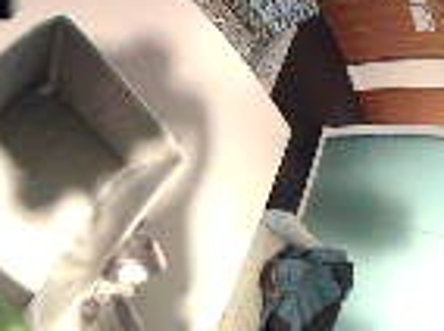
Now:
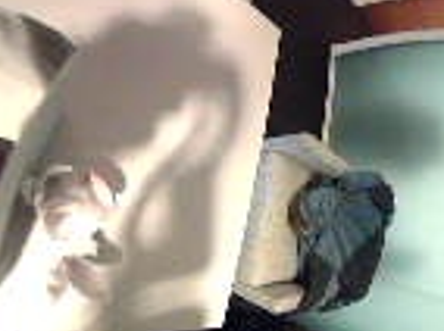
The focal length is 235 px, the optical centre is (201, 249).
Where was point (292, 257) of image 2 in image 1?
[257, 315]
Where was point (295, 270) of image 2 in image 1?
[258, 326]
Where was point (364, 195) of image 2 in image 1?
[328, 269]
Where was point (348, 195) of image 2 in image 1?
[314, 267]
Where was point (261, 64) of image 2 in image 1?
[271, 160]
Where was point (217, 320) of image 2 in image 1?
out of view
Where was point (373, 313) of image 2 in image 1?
out of view
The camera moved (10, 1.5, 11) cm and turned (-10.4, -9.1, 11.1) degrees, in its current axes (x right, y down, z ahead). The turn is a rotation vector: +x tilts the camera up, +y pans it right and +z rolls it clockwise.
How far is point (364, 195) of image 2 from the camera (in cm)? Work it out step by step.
Match in image 1: (328, 269)
Lens distortion: too large to triangulate
Estimated depth ≈ 111.3 cm
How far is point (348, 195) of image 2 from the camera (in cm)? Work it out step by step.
Match in image 1: (314, 267)
Lens distortion: too large to triangulate
Estimated depth ≈ 115.8 cm
